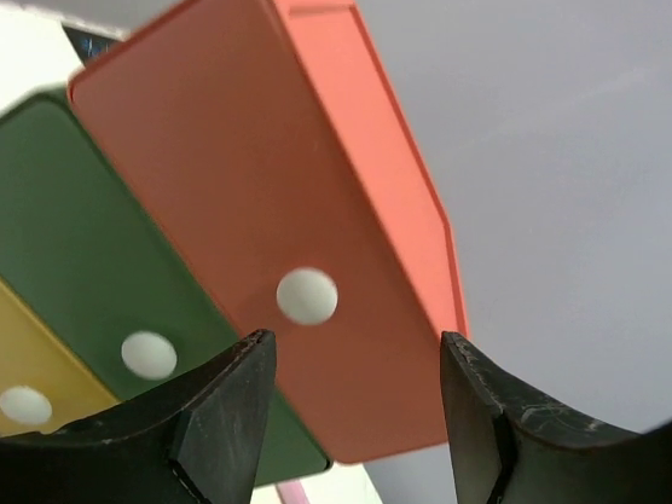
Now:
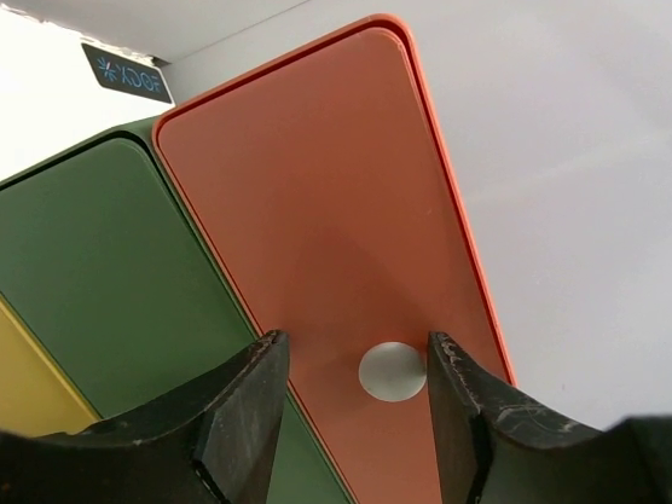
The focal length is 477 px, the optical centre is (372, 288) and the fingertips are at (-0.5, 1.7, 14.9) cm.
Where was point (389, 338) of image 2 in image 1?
[299, 264]
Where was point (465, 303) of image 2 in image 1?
[363, 230]
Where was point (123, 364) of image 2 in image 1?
[88, 308]
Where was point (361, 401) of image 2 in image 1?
[284, 327]
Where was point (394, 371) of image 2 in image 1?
[306, 295]
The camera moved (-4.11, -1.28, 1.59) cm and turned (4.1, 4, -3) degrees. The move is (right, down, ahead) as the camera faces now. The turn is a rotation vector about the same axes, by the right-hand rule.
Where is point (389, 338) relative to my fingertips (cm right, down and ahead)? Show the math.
Same point in image 1: (299, 264)
Lens distortion: small
Corrected for the turn = (299, 264) rotated by (-4.1, -4, 3) degrees = (265, 293)
Parallax in x = 265 - 389 = -124 px
Pixels from centre = 265 - 372 = -107 px
Depth = (focal length * move right - pixels from centre * move ahead) / parallax = (477 * (-4.11) - (-107) * 1.59) / (-124) = (-1960.47 - (-170.13)) / (-124) = -1790.34 / (-124) = 14.4 cm
Right of the camera = (x - centre x) * depth / focal length = (389 - 372) * 14.4 / 477 = 0.5 cm
Down from the camera = (y - centre y) * depth / focal length = (338 - 288) * 14.4 / 477 = 1.5 cm
From the fingertips = (right, down, depth) - fingertips = (0.5, 1.5, 14.4) - (-0.5, 1.7, 14.9) = (1.0, -0.2, -0.5) cm
Between the fingers? yes
